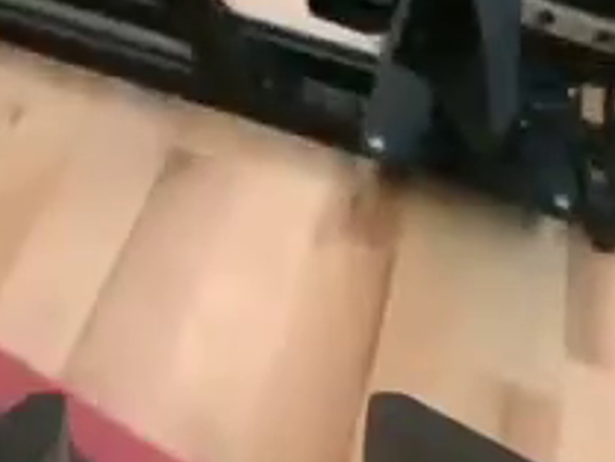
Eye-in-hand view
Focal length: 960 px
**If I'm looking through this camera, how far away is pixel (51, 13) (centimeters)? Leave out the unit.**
58.4

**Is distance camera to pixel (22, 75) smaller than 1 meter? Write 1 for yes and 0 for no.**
1

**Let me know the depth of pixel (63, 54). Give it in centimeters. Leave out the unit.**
57.7

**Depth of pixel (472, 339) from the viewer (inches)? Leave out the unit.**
20.0

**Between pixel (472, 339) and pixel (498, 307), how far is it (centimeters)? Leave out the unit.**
3.1

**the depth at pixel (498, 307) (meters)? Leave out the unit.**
0.529

